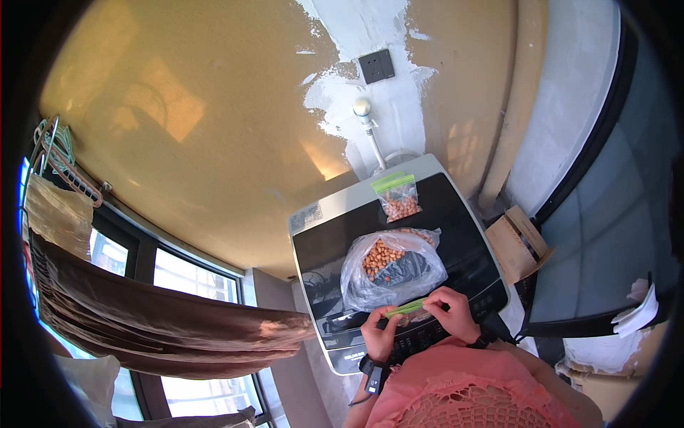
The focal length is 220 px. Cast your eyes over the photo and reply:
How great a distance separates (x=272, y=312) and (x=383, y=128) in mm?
645

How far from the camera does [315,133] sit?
63.1cm

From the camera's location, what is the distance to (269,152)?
625 millimetres

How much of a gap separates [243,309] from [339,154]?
0.562 metres

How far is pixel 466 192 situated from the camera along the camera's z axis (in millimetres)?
1277

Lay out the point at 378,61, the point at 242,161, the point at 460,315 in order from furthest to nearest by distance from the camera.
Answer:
the point at 242,161 → the point at 378,61 → the point at 460,315

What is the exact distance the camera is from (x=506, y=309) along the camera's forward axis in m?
1.052

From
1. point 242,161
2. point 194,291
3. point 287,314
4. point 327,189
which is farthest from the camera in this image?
point 194,291

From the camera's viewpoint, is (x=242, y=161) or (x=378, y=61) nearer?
(x=378, y=61)

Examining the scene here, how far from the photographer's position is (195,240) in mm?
799

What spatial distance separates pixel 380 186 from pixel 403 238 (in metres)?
0.163

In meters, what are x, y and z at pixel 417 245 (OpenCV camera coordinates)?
(0.147, 0.084, 0.490)

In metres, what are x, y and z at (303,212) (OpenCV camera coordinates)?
(-0.167, 0.008, 0.706)

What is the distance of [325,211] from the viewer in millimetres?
681

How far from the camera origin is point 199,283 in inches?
48.09

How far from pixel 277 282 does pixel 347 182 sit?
3.194 ft

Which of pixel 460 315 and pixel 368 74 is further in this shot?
pixel 368 74

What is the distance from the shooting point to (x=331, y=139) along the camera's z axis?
2.207 ft

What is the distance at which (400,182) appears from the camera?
58.4cm

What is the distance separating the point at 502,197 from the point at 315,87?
133.1cm

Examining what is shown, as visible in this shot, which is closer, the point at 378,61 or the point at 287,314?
the point at 378,61

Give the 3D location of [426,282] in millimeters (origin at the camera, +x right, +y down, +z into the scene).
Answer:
(178, 181, 497)

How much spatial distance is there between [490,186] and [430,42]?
0.931m
